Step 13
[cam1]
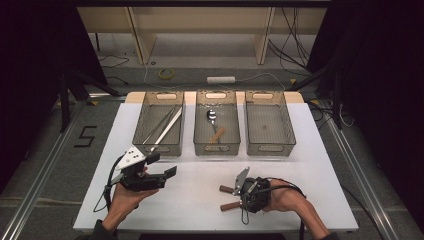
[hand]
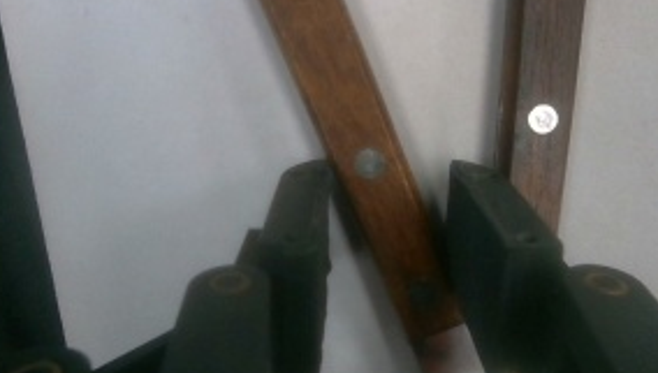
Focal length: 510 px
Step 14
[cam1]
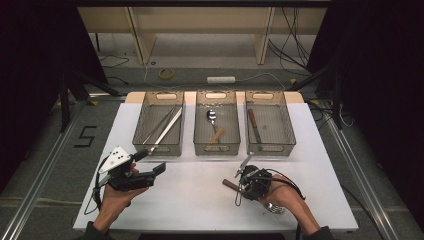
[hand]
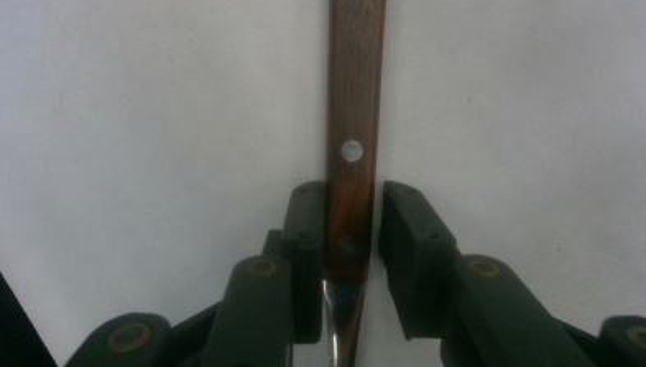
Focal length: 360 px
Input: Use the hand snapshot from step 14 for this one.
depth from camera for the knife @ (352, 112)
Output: 8.4 cm from the camera.
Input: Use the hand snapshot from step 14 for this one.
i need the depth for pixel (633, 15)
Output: 10.7 cm.
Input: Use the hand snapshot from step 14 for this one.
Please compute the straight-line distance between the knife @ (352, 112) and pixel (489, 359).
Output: 5.6 cm or so.
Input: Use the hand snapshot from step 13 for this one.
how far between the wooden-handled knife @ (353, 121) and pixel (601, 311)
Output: Around 5.5 cm.
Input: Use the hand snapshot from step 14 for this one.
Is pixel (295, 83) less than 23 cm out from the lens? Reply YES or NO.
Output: YES.
